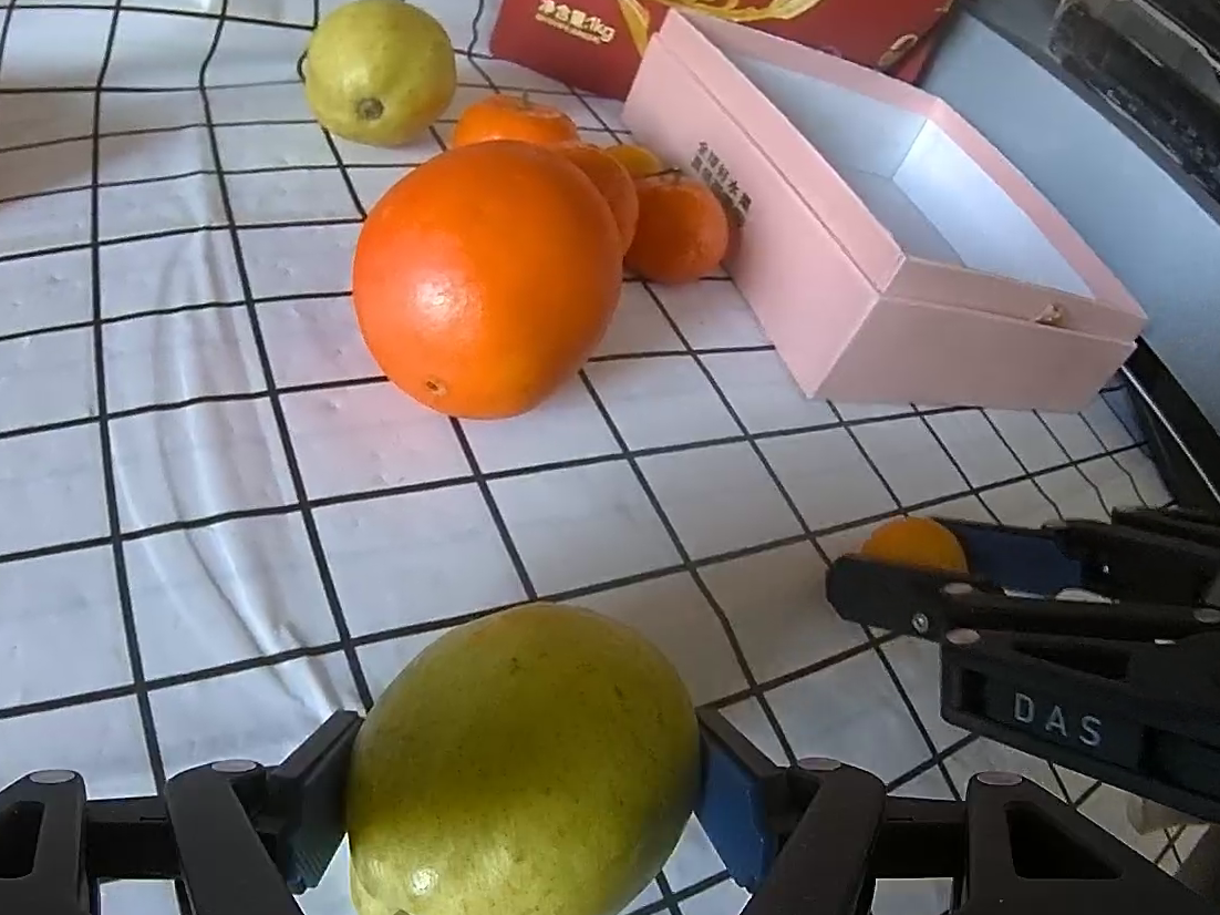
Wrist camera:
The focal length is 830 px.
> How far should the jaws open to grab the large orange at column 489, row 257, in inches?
2.8in
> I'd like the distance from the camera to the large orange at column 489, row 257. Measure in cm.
18.3cm
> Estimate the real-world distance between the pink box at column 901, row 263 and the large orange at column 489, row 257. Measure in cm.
13.4cm
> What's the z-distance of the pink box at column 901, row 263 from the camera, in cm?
22.7cm
